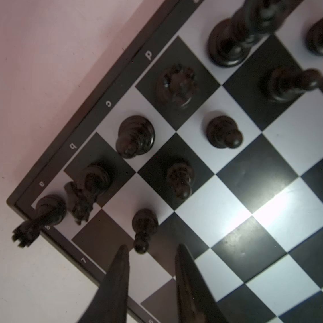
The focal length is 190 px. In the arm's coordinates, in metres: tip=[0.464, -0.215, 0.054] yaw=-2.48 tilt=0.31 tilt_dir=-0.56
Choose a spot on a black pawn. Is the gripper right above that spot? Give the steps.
Black pawn: at (143, 228)
Where the gripper would land: (148, 255)
Offset right in the picture: about -0.004 m
Offset up in the picture: about 0.008 m
Picture right, in the arm's axes = (cos(yaw), sin(yaw)) = (cos(-2.48), sin(-2.48)) = (-0.789, -0.614)
Picture up, in the arm's axes = (-sin(yaw), cos(yaw)) = (0.614, -0.789)
Move = offset right * picture right + offset up * picture up = -0.004 * (-0.789, -0.614) + 0.008 * (0.614, -0.789) = (0.008, -0.004) m
Goal = tip + move = (0.464, -0.215) + (0.008, -0.004) = (0.472, -0.219) m
Length of the move = sqrt(0.008^2 + (-0.004)^2) = 0.009 m
Lined up (within 0.02 m)? 0.009 < 0.02, so yes
